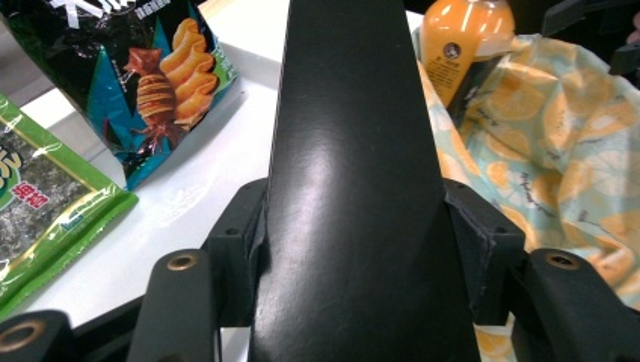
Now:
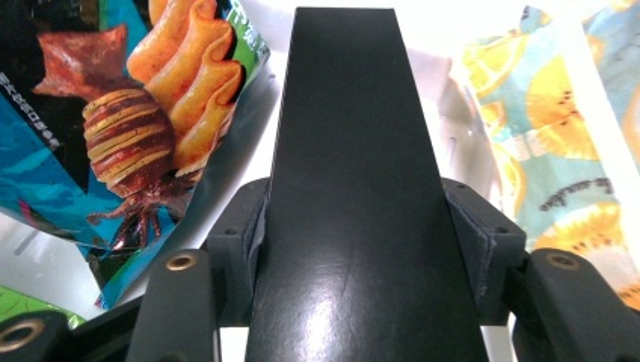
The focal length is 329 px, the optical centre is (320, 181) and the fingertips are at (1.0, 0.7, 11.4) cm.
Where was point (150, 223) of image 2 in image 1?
[158, 144]
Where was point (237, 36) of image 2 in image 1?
[216, 62]
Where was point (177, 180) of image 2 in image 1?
[174, 125]
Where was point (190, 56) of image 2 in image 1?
[189, 66]
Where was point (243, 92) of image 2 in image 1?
[218, 93]
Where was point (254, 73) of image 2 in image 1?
[225, 84]
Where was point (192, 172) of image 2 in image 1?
[182, 124]
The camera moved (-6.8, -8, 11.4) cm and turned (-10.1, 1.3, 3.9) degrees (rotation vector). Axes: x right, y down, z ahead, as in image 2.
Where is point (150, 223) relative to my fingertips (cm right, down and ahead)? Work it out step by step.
In image 1: (158, 144)
Lens distortion: small
With the camera's turn undone = (158, 144) rotated by (10.1, -1.3, -3.9) degrees = (139, 95)
Parallax in y = 95 - 223 = -128 px
Pixels from centre = 95 - 181 = -86 px
Depth = (focal length * move down - pixels from centre * move ahead) / parallax = (329 * (-8) - (-86) * 11.4) / (-128) = (-2632 - (-980.4)) / (-128) = -1651.6 / (-128) = 12.9 cm
Right of the camera = (x - centre x) * depth / focal length = (150 - 320) * 12.9 / 329 = -6.7 cm
Down from the camera = (y - centre y) * depth / focal length = (223 - 181) * 12.9 / 329 = 1.6 cm
Offset = (right, down, depth) - fingertips = (-6.7, 1.6, 12.9) - (1.0, 0.7, 11.4) = (-7.7, 0.9, 1.5) cm
Between the fingers? no
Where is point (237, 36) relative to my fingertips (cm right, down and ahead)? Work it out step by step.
In image 1: (216, 62)
Lens distortion: small
With the camera's turn undone = (216, 62) rotated by (10.1, -1.3, -3.9) degrees = (188, -1)
Parallax in x = 188 - 237 = -49 px
Pixels from centre = 188 - 320 = -132 px
Depth = (focal length * move right - pixels from centre * move ahead) / parallax = (329 * (-6.8) - (-132) * 11.4) / (-49) = (-2237.2 - (-1504.8)) / (-49) = -732.4 / (-49) = 14.9 cm
Right of the camera = (x - centre x) * depth / focal length = (237 - 320) * 14.9 / 329 = -3.8 cm
Down from the camera = (y - centre y) * depth / focal length = (36 - 181) * 14.9 / 329 = -6.6 cm
Offset = (right, down, depth) - fingertips = (-3.8, -6.6, 14.9) - (1.0, 0.7, 11.4) = (-4.8, -7.3, 3.5) cm
Between the fingers? no
